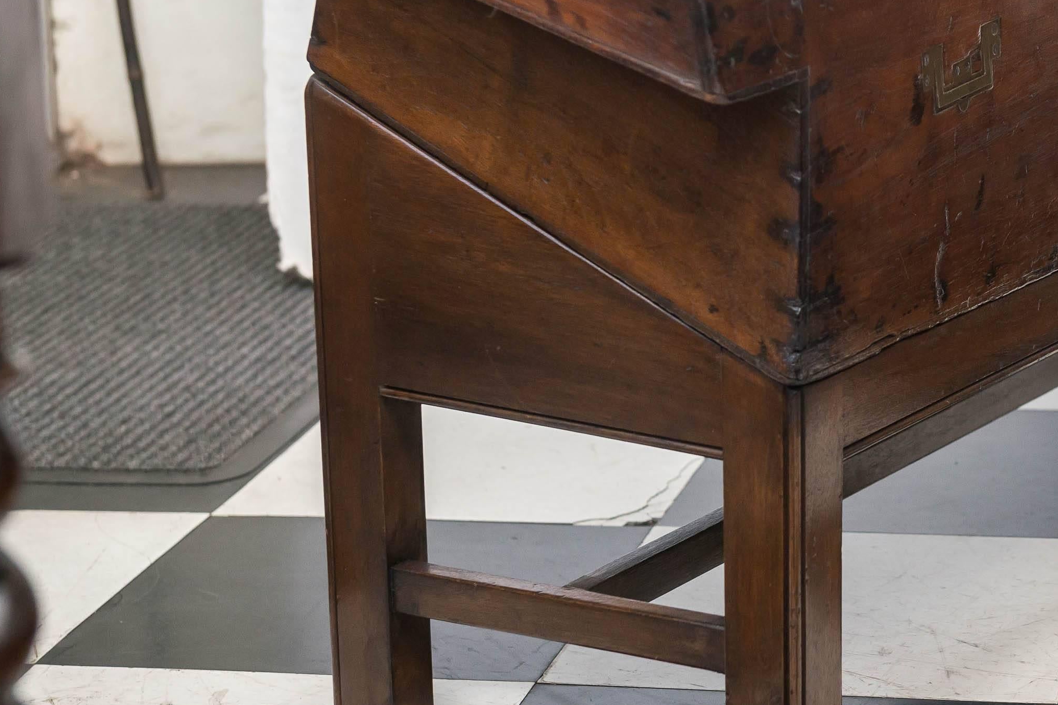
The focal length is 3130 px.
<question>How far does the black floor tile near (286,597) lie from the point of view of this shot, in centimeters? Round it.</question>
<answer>303 cm</answer>
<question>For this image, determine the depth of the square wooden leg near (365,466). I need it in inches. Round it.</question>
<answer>104 in</answer>
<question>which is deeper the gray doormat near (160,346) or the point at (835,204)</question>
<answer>The gray doormat near (160,346)</answer>
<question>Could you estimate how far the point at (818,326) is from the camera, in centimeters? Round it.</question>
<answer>241 cm</answer>
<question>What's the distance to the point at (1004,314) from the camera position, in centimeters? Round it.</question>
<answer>265 cm</answer>
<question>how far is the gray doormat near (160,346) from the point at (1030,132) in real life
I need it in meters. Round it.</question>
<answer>1.62 m</answer>
